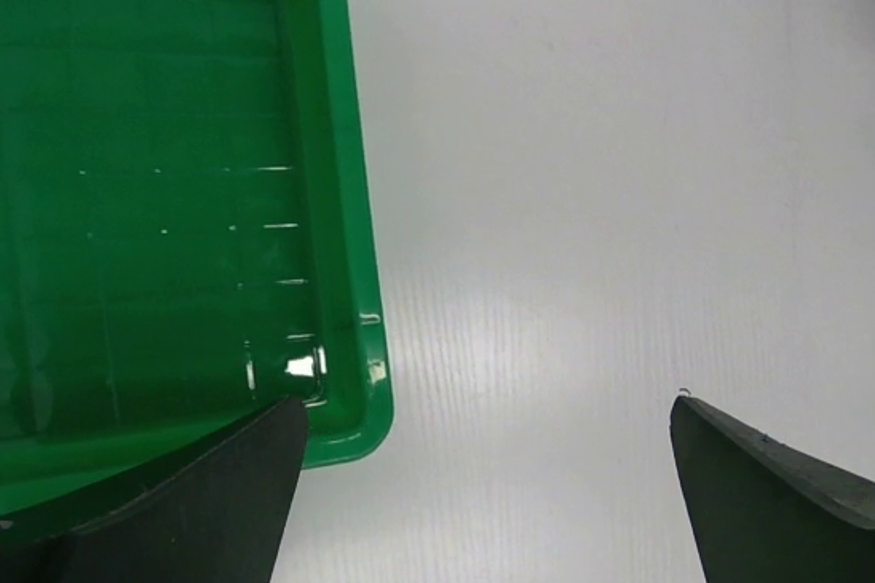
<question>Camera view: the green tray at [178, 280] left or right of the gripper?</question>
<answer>left</answer>
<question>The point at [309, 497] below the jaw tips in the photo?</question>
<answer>yes</answer>
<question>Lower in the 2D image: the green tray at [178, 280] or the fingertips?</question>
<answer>the fingertips</answer>
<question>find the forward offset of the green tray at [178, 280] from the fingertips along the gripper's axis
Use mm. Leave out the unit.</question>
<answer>109</answer>
